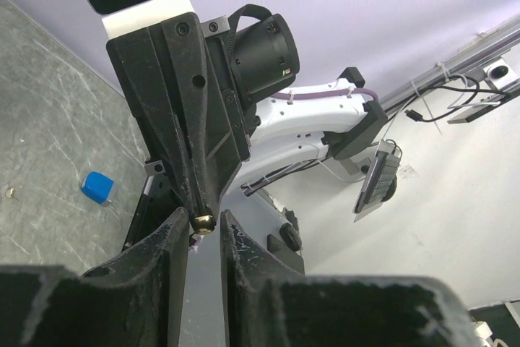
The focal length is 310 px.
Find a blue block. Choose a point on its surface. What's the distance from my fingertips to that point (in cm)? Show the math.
Where the fingertips would meet: pixel (204, 212), depth ≈ 14.9 cm
Blue block: pixel (97, 187), depth ≈ 50.2 cm
Forward = object depth − fingertip depth = 50.2 − 14.9 = 35.3 cm
Right of the fingertips ≈ -18.7 cm
Down from the fingertips ≈ 0.2 cm
Distance = √(forward² + right² + down²) = √(35.3² + (-18.7)² + 0.2²) = 39.9 cm
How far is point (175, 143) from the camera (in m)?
0.164
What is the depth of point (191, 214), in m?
0.147
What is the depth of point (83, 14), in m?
0.637
